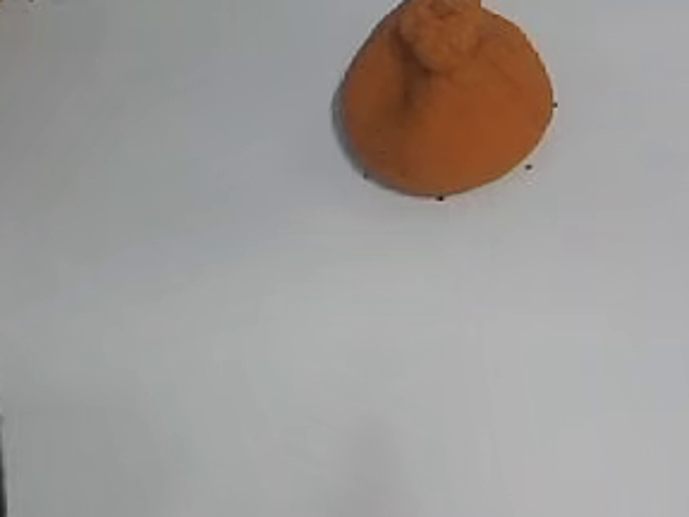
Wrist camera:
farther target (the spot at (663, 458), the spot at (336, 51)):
spot at (336, 51)
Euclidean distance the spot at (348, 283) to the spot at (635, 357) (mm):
107
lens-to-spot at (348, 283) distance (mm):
455
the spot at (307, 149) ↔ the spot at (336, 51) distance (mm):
60
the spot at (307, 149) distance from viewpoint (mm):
500
